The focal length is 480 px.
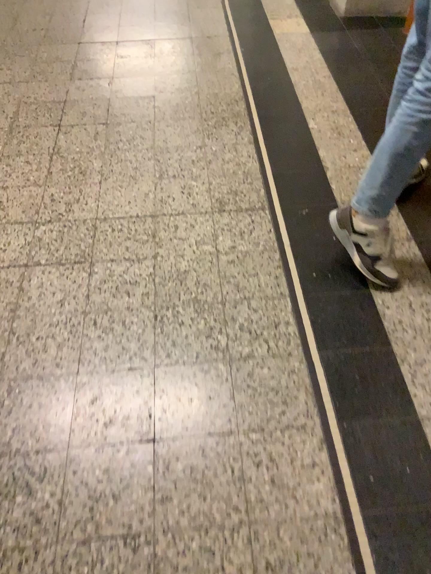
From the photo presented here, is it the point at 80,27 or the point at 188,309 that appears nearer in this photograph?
the point at 188,309

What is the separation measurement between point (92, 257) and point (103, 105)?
38.0 inches

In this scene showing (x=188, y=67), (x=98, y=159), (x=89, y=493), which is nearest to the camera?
(x=89, y=493)

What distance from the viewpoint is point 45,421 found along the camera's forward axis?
1172mm

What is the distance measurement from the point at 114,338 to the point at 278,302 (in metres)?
0.48

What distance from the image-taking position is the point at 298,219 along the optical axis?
1638 mm

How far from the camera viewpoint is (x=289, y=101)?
2.17 m

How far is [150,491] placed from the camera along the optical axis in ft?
3.47

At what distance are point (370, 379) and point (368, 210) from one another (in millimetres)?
463

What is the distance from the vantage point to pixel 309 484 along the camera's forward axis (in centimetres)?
107

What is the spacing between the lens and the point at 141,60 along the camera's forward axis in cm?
245

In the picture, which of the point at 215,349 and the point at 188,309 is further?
the point at 188,309

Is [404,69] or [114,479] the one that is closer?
[114,479]

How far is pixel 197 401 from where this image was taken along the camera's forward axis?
1.20 meters

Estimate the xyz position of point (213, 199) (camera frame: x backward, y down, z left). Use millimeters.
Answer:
(-1713, -293, 5)

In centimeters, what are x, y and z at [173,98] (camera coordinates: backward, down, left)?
(-219, -84, 19)

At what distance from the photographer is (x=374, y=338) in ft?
4.33

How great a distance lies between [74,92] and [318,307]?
5.29 ft

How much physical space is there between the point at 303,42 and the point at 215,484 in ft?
7.68

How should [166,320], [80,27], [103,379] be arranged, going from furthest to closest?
[80,27]
[166,320]
[103,379]

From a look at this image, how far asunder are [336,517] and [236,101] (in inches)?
69.8

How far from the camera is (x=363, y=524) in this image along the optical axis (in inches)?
39.8

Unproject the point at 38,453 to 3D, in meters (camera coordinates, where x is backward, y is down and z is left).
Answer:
(-1.12, 0.40, 0.41)
